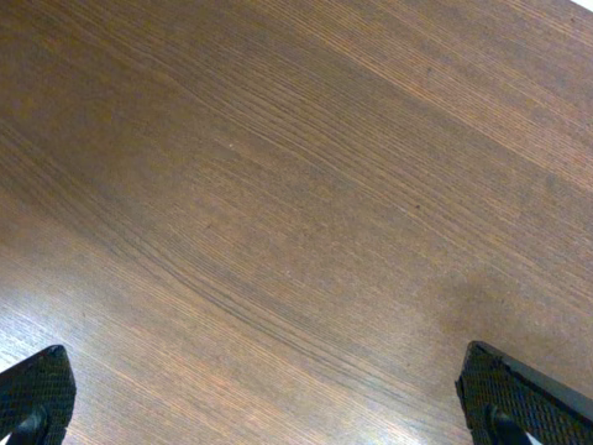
Q: From the camera, how far is the spot at x=439, y=99 (cm)? Reply in plain English.
A: Approximately 39.1 cm.
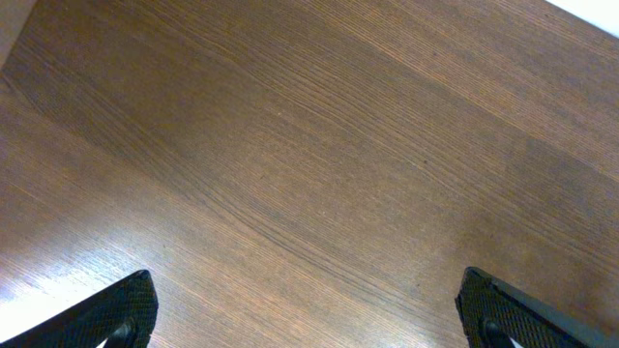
Q: From the camera, how far is the spot at x=292, y=36 (cm)? Reply in plain English.
A: Approximately 38.9 cm.
